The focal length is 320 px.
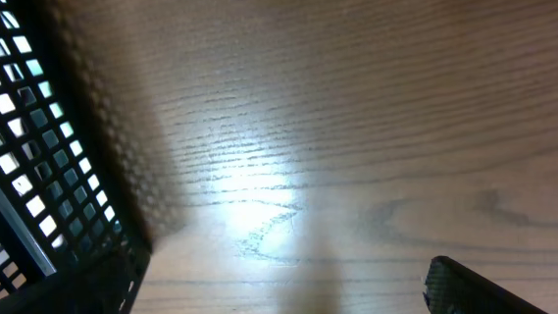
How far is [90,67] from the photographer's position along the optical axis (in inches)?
7.65

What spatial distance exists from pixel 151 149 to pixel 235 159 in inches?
2.30

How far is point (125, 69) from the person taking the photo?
0.19 m

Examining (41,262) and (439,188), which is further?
(439,188)

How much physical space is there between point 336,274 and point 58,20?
0.842 ft

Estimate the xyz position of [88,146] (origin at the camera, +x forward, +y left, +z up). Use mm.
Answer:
(203, 123, 7)

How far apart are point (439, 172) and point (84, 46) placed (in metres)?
0.24

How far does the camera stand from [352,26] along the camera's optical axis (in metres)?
0.17

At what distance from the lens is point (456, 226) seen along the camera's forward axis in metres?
0.23

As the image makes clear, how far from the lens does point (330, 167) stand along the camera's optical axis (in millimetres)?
213

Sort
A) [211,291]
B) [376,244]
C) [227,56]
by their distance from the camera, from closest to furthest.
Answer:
[227,56] → [376,244] → [211,291]

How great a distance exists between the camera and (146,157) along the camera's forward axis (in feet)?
0.72

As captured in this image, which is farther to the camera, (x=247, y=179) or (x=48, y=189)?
(x=247, y=179)

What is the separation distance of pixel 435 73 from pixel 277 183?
119 mm

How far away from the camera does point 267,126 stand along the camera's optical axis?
0.667 feet

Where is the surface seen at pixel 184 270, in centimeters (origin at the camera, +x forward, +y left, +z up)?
(26.3, 7.9, -9.5)

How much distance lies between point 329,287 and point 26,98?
24.2 cm

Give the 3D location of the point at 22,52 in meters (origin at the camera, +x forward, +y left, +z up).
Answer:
(0.164, 0.135, 0.055)

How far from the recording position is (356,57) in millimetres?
182

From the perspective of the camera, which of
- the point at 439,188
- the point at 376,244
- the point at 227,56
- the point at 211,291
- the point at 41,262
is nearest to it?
the point at 41,262

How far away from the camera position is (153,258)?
0.852ft

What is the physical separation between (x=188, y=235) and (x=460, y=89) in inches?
8.34
